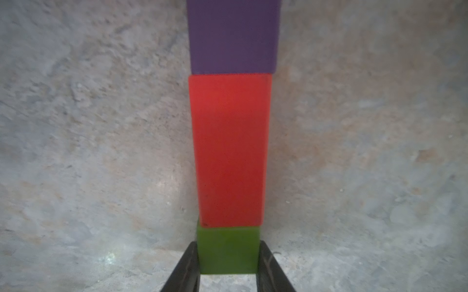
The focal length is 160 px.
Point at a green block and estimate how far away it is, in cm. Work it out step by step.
Pixel: (228, 245)
Edges: (197, 248), (259, 248)
Size in the image = 259 - 197 = 62 px
Real size: about 3.0 cm
Distance = focal length * real size / size in the image = 160 * 3.0 / 62 = 7.7 cm
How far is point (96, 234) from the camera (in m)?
0.099
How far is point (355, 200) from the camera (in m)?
0.091
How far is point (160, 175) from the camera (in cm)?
8.7
